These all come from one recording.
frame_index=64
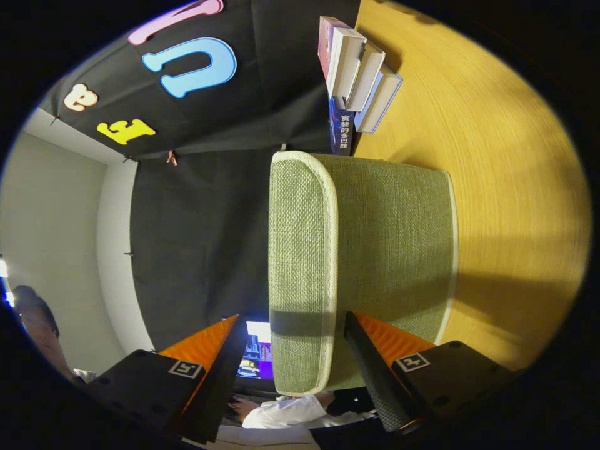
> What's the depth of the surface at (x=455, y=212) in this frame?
159 mm
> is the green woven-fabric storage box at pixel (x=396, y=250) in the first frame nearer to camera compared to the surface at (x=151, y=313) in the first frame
yep
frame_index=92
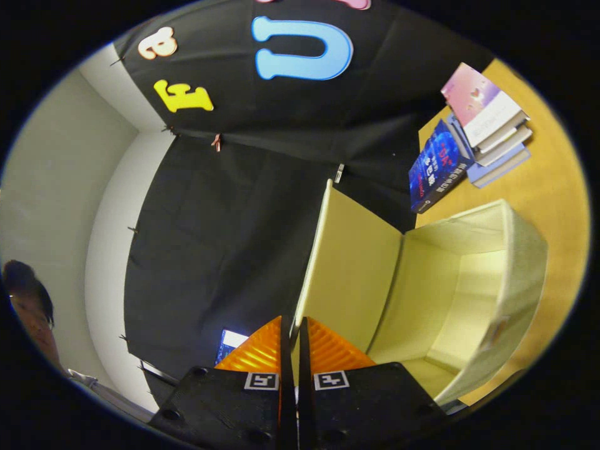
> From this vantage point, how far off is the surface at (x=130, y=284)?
937 mm
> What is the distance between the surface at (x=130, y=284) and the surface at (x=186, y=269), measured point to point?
504 mm
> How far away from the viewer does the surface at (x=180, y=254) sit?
993 mm
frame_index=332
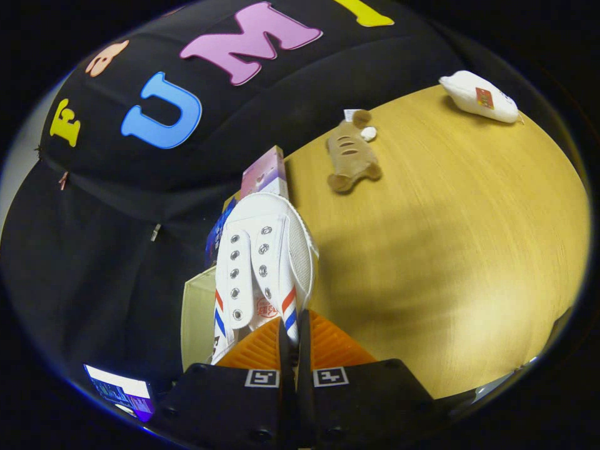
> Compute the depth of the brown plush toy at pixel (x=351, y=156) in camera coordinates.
402 mm
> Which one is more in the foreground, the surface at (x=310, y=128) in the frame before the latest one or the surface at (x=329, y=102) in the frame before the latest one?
the surface at (x=329, y=102) in the frame before the latest one
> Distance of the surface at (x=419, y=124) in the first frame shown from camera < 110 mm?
nope
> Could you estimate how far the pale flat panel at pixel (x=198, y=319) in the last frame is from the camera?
389 mm
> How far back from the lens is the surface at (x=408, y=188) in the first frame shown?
156 mm
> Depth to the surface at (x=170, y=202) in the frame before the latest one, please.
1108 mm
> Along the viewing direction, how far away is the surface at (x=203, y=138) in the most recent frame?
659 mm
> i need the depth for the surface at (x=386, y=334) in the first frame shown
100 mm
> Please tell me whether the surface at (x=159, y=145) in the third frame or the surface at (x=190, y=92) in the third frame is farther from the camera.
the surface at (x=159, y=145) in the third frame
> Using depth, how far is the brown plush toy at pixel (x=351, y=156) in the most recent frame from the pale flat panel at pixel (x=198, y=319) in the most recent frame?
544 mm
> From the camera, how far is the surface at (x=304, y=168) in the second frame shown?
1042 mm
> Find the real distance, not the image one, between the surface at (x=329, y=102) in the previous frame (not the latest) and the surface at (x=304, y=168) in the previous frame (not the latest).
438 mm
